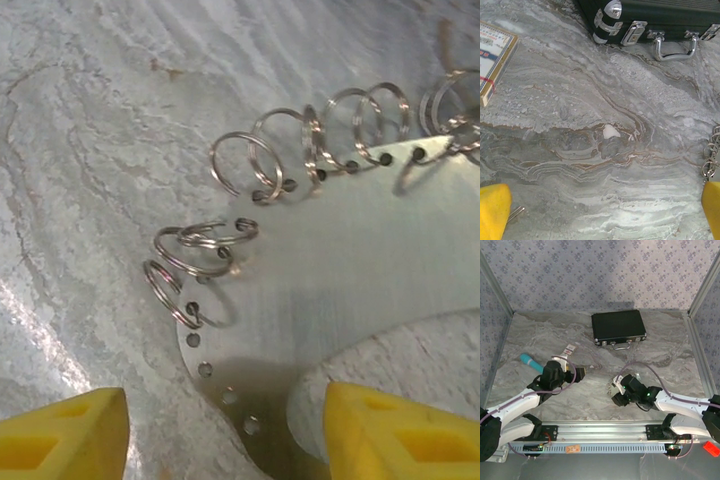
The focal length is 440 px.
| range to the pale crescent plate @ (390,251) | 12.9 centimeters. |
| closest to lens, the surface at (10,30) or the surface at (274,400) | The surface at (274,400). |
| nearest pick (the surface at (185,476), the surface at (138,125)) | The surface at (185,476). |
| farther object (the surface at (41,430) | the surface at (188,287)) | The surface at (188,287). |
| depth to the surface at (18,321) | 13.4 centimeters. |
